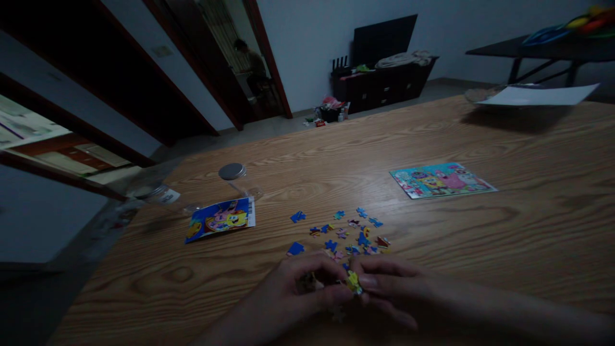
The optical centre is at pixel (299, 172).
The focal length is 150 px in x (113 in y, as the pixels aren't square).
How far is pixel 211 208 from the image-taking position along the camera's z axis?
378mm

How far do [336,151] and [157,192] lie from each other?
46.7cm

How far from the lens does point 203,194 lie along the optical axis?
16.91 inches

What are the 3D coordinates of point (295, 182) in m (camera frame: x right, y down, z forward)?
(-0.012, 0.035, 0.404)

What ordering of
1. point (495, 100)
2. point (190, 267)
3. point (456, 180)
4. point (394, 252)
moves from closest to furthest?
point (394, 252), point (190, 267), point (456, 180), point (495, 100)

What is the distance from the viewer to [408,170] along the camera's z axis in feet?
1.188

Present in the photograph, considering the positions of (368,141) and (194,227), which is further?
(368,141)

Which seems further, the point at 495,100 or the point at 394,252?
the point at 495,100

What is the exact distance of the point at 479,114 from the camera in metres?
0.481

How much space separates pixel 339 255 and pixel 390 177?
0.816 feet

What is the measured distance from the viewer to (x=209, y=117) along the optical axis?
217.0cm

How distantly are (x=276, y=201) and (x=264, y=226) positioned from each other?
0.077m

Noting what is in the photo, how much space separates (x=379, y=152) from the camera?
0.431m

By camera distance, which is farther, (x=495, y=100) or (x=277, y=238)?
(x=495, y=100)

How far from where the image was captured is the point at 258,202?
37.5 cm

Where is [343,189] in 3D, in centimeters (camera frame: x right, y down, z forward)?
(10.6, 5.3, 35.7)

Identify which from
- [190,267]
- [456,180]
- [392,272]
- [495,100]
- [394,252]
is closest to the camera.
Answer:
[392,272]

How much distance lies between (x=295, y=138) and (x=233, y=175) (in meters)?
0.363

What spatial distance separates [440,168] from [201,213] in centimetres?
59.8

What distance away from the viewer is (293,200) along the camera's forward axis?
1.181 feet

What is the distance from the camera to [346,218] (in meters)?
0.301

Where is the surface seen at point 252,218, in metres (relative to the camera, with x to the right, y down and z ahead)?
(-0.108, 0.139, 0.340)

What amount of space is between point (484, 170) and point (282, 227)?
46.7 centimetres
